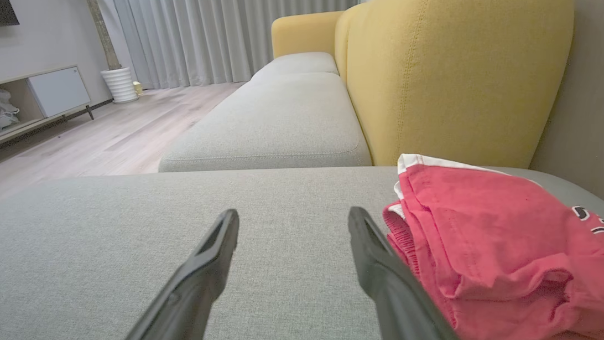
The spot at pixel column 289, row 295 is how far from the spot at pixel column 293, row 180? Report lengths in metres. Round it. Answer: 0.23 metres
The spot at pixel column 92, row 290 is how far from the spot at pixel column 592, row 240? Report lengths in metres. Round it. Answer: 0.46 metres
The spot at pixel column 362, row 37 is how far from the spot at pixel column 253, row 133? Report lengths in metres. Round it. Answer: 0.57 metres
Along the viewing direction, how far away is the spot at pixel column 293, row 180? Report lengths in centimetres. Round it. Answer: 45 centimetres
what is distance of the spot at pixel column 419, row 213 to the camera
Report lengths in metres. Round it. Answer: 0.22 metres
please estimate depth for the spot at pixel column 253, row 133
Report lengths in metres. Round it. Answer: 0.73 metres
